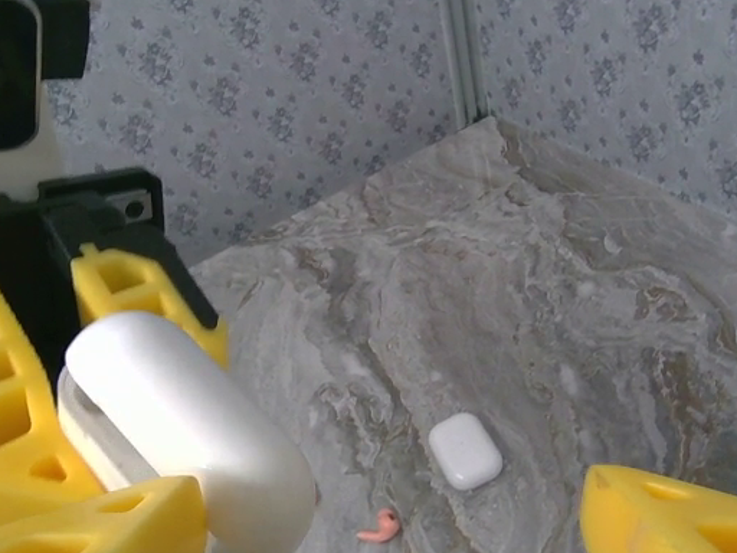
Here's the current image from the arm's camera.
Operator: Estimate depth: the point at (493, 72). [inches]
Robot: 32.5 inches.
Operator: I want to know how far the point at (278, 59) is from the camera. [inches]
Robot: 28.8 inches.
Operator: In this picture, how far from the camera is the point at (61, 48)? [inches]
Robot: 5.4 inches.
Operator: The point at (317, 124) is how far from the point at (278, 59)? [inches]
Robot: 4.1 inches.
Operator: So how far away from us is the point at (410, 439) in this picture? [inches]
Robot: 18.1 inches.
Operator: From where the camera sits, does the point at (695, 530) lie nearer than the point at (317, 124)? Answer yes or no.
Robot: Yes.
